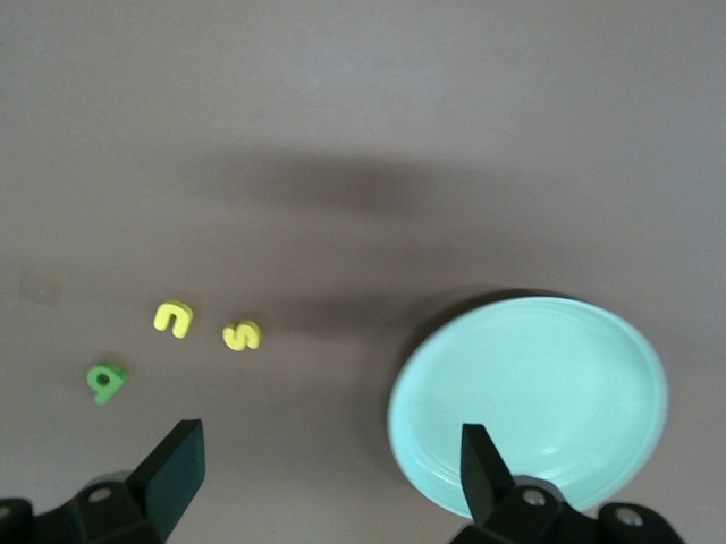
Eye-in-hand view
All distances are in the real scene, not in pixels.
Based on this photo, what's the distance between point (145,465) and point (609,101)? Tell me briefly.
~0.306 m
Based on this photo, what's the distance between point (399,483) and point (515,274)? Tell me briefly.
~0.203 m
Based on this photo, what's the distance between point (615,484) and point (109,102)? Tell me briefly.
~0.453 m
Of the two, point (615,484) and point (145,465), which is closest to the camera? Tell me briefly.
Should be point (145,465).
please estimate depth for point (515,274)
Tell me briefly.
0.309 m or so.
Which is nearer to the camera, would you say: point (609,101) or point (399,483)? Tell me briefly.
Point (609,101) is nearer the lens.
